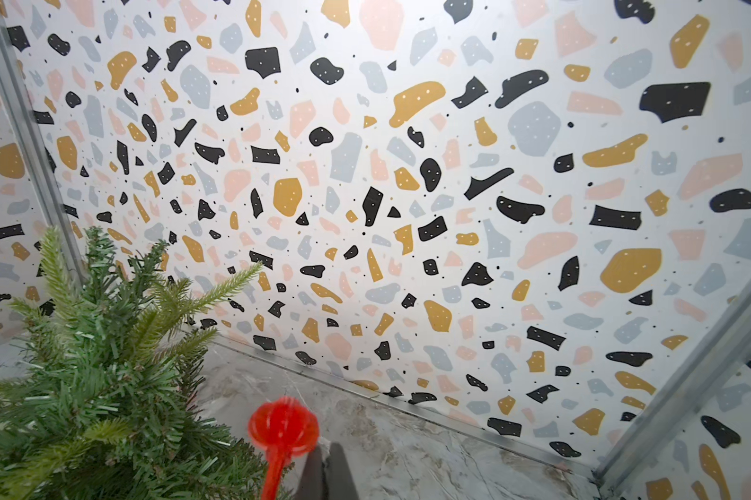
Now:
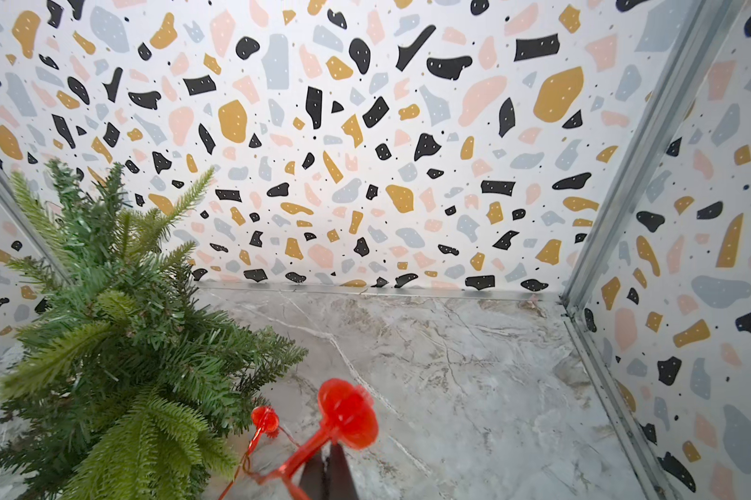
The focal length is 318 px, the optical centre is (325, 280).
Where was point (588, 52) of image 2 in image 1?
[671, 238]
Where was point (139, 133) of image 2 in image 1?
[193, 180]
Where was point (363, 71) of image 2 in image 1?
[429, 189]
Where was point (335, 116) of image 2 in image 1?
[390, 220]
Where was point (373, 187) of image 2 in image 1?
[411, 297]
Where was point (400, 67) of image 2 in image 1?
[468, 196]
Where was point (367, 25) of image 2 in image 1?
[445, 150]
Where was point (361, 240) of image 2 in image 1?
[385, 343]
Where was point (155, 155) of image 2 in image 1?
[202, 203]
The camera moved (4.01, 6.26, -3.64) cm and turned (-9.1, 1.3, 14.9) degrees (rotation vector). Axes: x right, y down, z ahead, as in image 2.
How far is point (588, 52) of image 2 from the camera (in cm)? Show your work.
Match in image 1: (671, 238)
Lens distortion: small, but non-square pixels can throw off triangulation
Estimated depth ≈ 41.9 cm
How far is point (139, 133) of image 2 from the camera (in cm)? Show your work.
Match in image 1: (193, 180)
Lens distortion: small, but non-square pixels can throw off triangulation
Estimated depth ≈ 60.1 cm
